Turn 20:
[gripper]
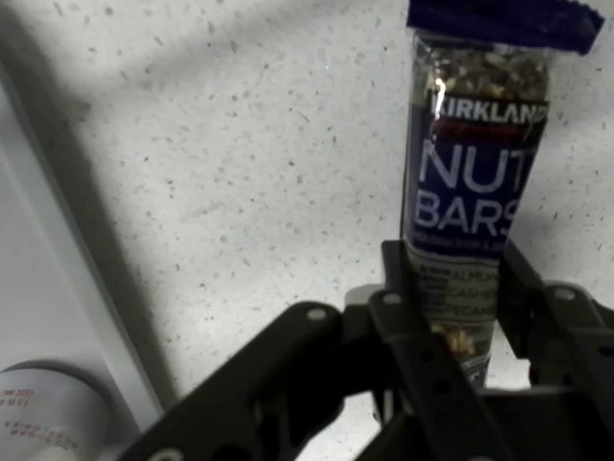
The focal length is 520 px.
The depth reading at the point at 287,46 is 18 centimetres.
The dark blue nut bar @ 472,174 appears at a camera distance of 13 centimetres.
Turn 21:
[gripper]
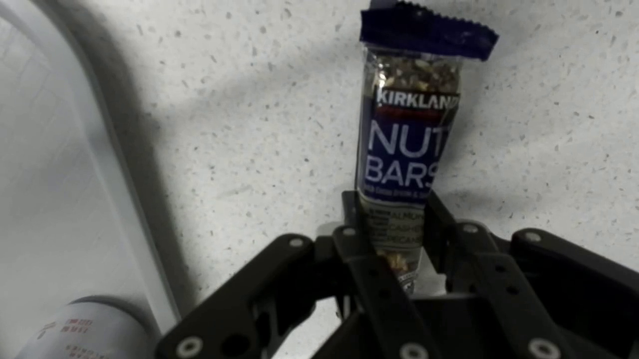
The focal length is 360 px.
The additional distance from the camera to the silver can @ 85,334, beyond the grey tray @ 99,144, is 3 centimetres.
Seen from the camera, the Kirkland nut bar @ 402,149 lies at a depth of 13 centimetres.
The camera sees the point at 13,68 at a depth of 15 centimetres.
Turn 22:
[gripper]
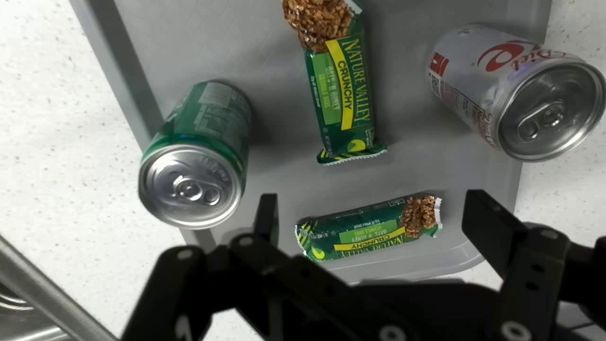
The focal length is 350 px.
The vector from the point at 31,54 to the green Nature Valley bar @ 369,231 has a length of 29 centimetres.
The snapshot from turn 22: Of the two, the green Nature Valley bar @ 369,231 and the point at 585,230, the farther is the point at 585,230.
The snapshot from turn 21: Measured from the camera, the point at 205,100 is 16 centimetres away.
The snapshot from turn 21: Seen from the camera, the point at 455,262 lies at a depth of 12 centimetres.
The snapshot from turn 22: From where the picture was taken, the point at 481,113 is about 18 centimetres away.
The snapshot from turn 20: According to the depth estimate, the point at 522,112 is 12 centimetres from the camera.
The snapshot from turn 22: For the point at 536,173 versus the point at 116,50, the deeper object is the point at 536,173.
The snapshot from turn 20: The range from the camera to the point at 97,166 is 19 centimetres.
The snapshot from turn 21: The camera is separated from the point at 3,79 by 15 centimetres.
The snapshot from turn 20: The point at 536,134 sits 12 centimetres from the camera.
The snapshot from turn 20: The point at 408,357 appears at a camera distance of 10 centimetres.
